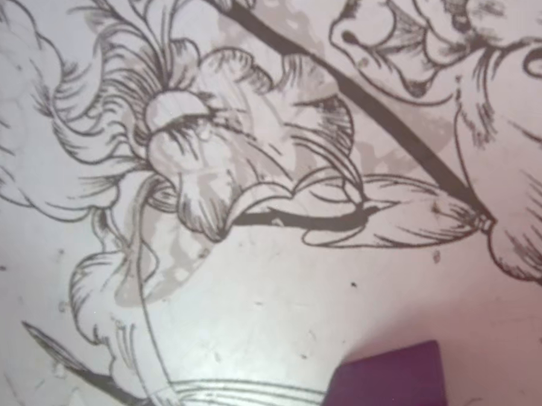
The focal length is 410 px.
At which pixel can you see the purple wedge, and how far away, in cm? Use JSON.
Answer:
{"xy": [383, 402], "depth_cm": 7.2}

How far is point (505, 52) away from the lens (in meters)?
0.082

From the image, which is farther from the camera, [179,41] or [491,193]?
[179,41]

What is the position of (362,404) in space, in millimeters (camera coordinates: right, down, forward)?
(17, 36, 74)

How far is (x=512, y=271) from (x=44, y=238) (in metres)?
0.117

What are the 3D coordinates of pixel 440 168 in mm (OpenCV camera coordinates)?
(39, -8, 88)

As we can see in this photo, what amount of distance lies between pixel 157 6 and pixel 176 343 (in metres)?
0.077

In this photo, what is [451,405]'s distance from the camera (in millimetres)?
88

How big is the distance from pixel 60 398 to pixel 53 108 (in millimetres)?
70

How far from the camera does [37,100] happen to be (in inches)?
4.78

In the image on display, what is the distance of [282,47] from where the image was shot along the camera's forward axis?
3.92 inches

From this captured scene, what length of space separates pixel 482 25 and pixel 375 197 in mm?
43

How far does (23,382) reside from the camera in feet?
0.419

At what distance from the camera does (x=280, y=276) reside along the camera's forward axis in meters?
0.102

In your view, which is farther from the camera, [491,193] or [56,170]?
[56,170]

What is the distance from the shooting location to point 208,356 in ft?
0.358

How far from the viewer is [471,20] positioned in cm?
8.4

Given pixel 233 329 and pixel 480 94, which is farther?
pixel 233 329
